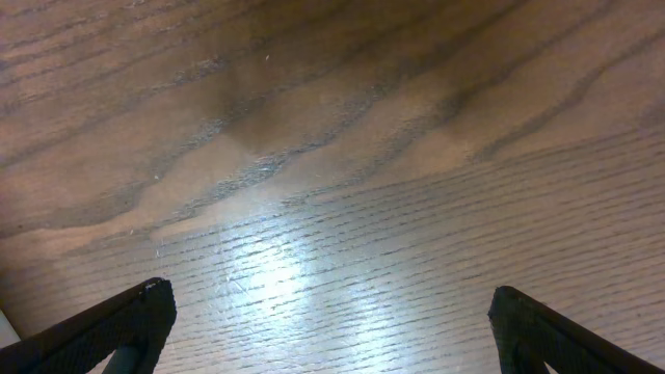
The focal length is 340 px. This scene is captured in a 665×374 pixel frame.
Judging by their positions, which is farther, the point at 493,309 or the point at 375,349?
the point at 375,349

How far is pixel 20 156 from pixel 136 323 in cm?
11.9

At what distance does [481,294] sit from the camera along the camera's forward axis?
6.12 inches

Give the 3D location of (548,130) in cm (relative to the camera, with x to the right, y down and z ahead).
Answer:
(8.6, -2.2, 13.2)

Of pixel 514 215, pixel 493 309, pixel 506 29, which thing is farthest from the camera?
pixel 514 215

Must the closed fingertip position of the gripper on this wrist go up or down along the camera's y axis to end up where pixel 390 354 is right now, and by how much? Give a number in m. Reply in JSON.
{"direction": "down", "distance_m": 0.050}

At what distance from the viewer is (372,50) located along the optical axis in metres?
0.13

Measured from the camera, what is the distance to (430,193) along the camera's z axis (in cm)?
14.2

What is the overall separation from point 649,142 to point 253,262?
6.76 inches

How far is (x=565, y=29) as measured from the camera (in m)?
0.12

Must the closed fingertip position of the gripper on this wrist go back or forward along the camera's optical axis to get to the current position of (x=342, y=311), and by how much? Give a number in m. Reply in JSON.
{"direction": "forward", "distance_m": 0.067}

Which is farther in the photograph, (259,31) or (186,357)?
(186,357)

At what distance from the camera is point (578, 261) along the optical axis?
0.15m

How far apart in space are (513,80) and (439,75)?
0.03m

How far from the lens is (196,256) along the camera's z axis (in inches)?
6.16

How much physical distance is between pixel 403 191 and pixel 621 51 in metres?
0.09

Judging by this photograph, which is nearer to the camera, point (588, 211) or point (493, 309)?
point (493, 309)

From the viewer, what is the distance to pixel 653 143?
0.13 m

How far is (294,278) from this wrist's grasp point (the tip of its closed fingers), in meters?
0.07

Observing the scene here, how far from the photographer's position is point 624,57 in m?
0.12

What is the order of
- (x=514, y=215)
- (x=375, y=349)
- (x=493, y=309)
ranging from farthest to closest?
(x=375, y=349), (x=514, y=215), (x=493, y=309)

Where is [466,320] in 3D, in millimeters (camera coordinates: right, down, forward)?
(65, 65, 160)

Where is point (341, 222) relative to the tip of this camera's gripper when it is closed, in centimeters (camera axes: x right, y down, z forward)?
(0.5, -1.9, 5.3)

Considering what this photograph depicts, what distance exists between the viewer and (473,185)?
140 mm

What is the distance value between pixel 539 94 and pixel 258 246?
132 mm

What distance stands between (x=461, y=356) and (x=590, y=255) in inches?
3.00

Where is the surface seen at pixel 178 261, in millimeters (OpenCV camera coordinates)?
(-71, 36, 158)
